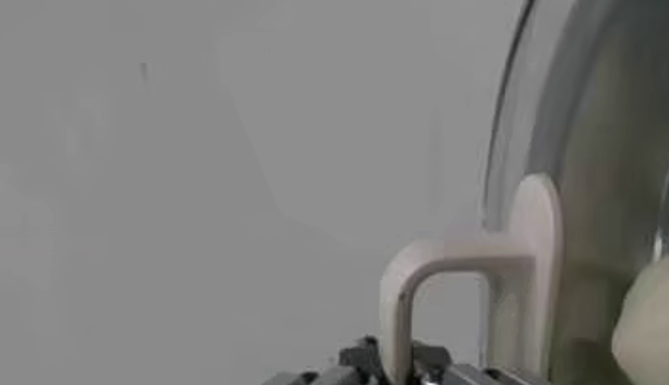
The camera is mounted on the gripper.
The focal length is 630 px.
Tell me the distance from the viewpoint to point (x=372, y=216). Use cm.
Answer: Depth: 48.5 centimetres.
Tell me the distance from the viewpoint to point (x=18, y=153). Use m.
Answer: Looks like 0.494 metres.
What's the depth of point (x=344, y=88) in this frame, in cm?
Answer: Its depth is about 47.4 centimetres.
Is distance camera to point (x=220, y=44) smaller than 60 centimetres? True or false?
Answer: true
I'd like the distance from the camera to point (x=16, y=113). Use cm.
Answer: It's roughly 49.1 centimetres from the lens.
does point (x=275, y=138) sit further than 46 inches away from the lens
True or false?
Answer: false
